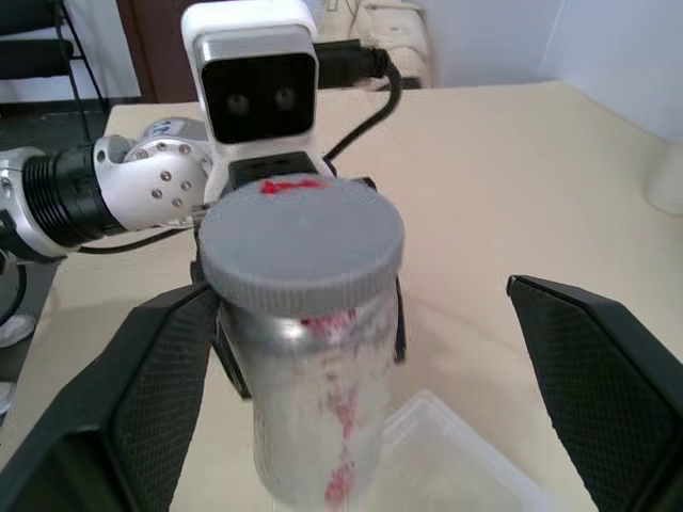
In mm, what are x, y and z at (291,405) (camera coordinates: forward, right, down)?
(104, -10, 38)

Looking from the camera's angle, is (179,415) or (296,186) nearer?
(179,415)

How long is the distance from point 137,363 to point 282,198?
55 mm

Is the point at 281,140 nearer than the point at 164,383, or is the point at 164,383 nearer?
the point at 164,383

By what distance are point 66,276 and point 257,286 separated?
0.35 meters

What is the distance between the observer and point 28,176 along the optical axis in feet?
0.75

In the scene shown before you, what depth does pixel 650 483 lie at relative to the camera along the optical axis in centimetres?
6.1

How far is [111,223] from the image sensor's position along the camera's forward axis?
23.8cm

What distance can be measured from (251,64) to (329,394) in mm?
103

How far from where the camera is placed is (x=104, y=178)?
8.92 inches

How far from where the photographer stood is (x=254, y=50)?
0.436 feet

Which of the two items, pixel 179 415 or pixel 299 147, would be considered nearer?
pixel 179 415

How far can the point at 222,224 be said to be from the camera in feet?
0.32

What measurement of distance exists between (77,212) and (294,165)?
141 mm

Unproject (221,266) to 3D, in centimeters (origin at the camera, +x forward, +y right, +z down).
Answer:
(8.7, -2.3, 0.3)

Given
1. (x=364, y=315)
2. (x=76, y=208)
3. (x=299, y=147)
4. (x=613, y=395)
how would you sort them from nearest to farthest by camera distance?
(x=613, y=395), (x=364, y=315), (x=299, y=147), (x=76, y=208)

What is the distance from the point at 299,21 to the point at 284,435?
12.7 cm

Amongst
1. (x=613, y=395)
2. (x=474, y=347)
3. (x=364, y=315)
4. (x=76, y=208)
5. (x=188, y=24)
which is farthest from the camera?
(x=474, y=347)

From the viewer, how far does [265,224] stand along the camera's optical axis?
97mm

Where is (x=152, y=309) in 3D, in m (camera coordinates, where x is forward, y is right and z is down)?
(0.076, -0.033, 0.010)

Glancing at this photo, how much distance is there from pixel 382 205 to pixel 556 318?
0.04 meters

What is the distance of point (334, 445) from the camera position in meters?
0.11

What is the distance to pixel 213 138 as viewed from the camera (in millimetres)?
158
